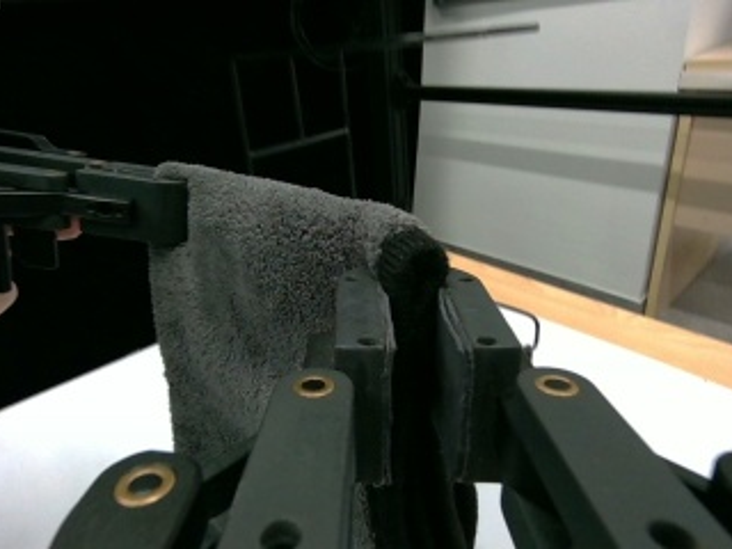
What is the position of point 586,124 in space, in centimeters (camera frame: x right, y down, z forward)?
(61.3, -41.7, 138.2)

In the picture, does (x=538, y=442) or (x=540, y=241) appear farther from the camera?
(x=540, y=241)

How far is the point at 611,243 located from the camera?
1455 millimetres

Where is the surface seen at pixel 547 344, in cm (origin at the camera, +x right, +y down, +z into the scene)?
(16.5, 6.4, 45.4)

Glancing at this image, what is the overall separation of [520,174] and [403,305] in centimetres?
160.1

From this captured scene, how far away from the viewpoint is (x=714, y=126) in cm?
120.5

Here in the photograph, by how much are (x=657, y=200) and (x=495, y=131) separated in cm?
52.2

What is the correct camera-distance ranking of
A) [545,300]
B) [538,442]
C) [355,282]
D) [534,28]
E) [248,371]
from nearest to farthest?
[538,442] → [355,282] → [248,371] → [545,300] → [534,28]

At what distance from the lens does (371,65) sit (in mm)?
1431

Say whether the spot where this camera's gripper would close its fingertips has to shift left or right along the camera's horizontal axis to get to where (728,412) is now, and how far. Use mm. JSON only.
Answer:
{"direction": "right", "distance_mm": 256}

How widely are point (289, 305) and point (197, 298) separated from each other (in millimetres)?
61

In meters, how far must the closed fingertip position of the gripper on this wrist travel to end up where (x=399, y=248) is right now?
0.019

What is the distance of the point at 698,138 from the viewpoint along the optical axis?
1.239m

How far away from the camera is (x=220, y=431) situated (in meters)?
0.184

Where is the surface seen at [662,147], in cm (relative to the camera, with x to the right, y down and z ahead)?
(75.5, -32.4, 126.9)

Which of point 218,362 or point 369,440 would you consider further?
point 218,362

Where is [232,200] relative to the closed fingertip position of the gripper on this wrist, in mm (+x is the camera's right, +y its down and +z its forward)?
(-53, -32, 55)

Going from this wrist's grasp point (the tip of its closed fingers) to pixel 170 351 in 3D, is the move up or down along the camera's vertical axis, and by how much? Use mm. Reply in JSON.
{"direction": "down", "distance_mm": 24}

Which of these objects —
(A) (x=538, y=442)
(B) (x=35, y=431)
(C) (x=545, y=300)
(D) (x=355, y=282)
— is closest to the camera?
(A) (x=538, y=442)

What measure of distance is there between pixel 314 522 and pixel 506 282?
1.898 ft

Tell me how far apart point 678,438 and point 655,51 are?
1169 mm

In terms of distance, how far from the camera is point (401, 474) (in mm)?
93

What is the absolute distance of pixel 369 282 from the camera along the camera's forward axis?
10.1cm

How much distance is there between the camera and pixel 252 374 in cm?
16.4

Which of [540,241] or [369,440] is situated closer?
[369,440]

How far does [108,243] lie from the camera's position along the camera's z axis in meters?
1.265

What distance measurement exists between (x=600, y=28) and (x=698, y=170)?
438 mm
